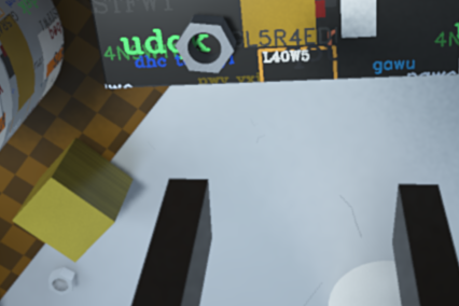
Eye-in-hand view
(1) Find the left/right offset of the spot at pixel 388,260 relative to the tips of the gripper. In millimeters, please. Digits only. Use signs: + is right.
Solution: +35
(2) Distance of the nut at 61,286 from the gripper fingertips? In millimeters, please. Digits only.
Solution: 214
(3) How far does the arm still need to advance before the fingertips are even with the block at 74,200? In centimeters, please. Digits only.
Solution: 10
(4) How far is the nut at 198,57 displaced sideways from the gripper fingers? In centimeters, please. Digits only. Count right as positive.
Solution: -3
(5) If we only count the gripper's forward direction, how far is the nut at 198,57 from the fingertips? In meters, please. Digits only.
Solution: 0.07
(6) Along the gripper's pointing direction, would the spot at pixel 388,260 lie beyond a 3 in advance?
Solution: Yes
